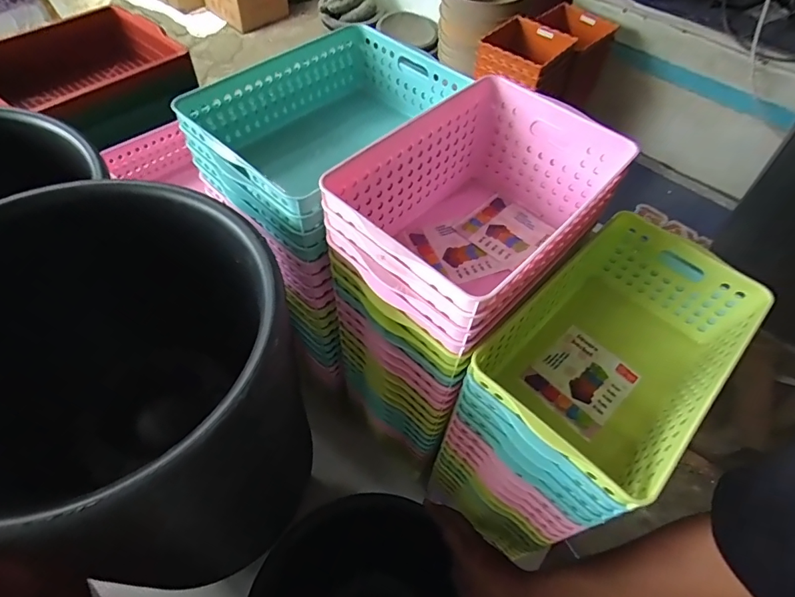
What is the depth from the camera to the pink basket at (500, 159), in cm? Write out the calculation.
Opposite edges: (562, 103), (379, 297)
Physical size across the line of sight ≈ 27.5 cm
Size in the image = sqrt((562 - 379)^2 + (297 - 103)^2) = 267 px
Focal length ≈ 440 px
Depth = focal length * physical size / size in the image = 440 * 27.5 / 267 = 45.3 cm
